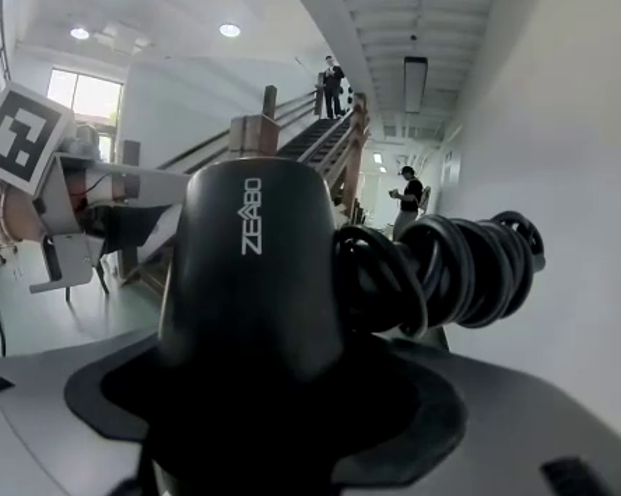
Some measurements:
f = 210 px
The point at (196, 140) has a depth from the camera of 193.3 cm.
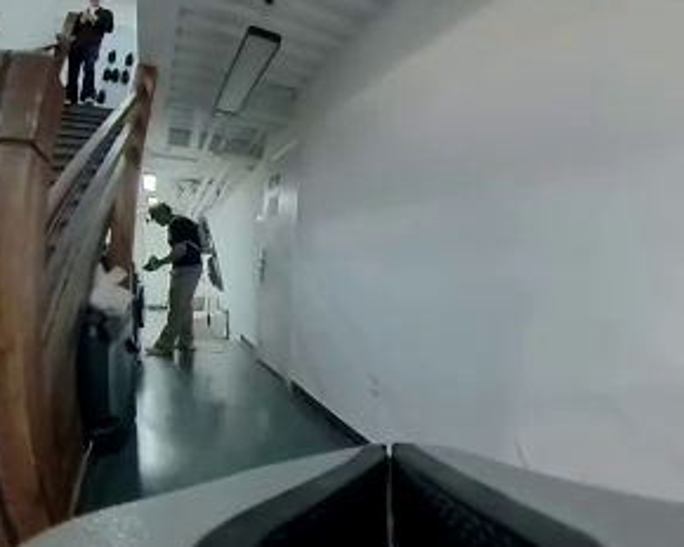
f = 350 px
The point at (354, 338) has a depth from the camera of 197.1 cm.
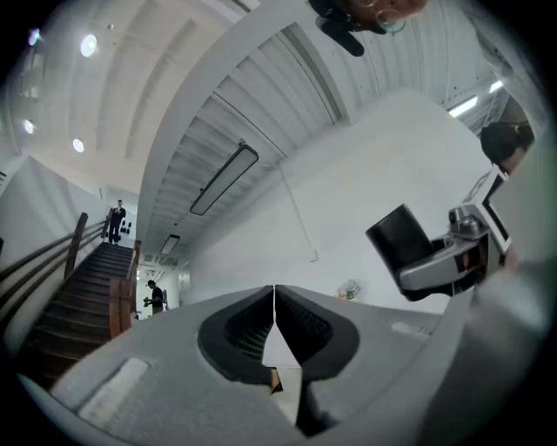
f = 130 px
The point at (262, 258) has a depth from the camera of 147.6 cm.
